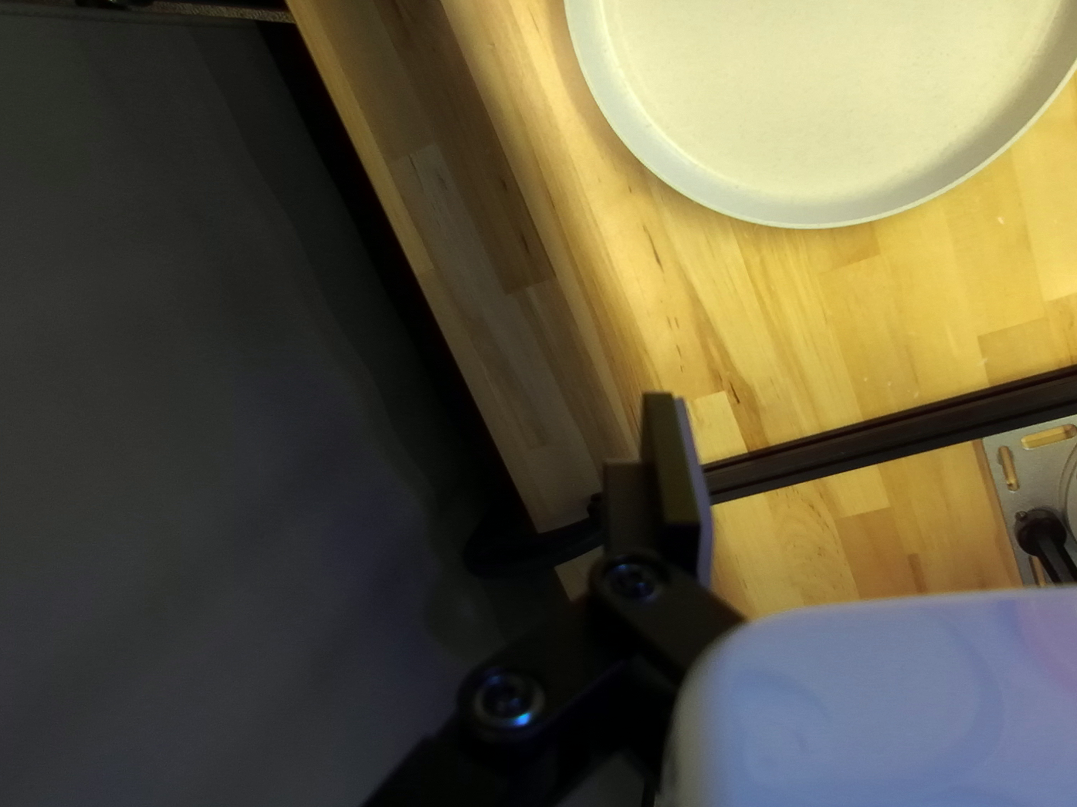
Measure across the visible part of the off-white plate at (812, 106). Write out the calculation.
Real size: about 21.4 cm
Edges: (601, 109), (1043, 109)
Size in pixels = 1043 - 601 = 442 px
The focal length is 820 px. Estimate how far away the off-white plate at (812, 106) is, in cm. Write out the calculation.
Distance from the camera = focal length * real size / size in pixels = 820 * 21.4 / 442 = 39.7 cm
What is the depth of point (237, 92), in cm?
57.3
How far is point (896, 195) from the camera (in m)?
0.423
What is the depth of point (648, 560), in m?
0.105
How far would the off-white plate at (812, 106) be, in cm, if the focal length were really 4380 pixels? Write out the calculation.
Distance from the camera = focal length * real size / size in pixels = 4380 * 21.4 / 442 = 212.1 cm
